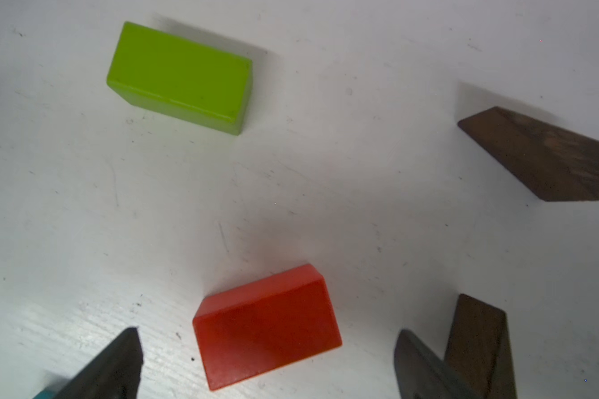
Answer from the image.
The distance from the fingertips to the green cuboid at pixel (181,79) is 106 mm.
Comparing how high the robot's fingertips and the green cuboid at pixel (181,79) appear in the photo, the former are lower.
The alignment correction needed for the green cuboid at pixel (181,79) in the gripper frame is 36 mm left and 63 mm up.
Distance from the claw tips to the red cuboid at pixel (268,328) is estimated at 36 mm.
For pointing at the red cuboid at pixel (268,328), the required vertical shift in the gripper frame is down.
